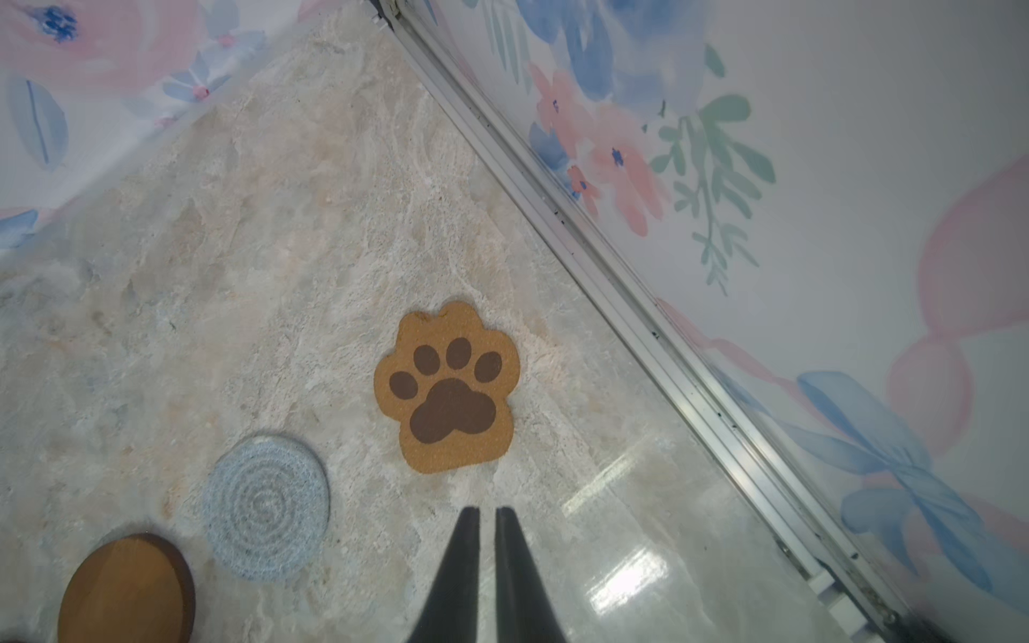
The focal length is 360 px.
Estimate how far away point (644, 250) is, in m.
0.292
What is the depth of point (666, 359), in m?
0.314
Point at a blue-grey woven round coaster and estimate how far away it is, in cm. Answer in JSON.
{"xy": [266, 492], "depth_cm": 28.8}
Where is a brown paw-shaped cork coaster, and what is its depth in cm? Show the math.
Position in the image: (448, 376)
Edge pixels: (378, 401), (519, 371)
Size in pixels = sqrt((519 - 378)^2 + (401 - 371)^2) = 144 px
Actual size: about 11.4 cm
Distance from the camera = focal length * actual size / size in pixels = 360 * 11.4 / 144 = 28.5 cm
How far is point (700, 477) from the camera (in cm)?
26.0
